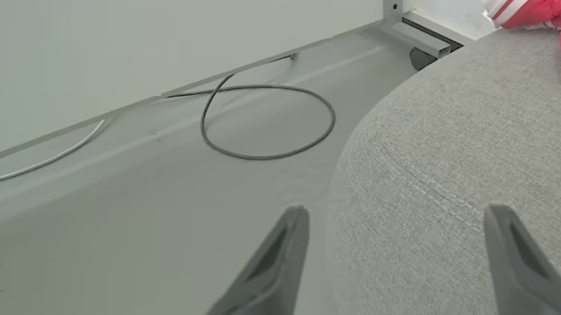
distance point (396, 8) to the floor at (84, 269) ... 30.6 inches
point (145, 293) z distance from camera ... 20.5 inches
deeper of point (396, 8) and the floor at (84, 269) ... Point (396, 8)
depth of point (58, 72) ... 27.4 inches
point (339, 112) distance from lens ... 31.4 inches
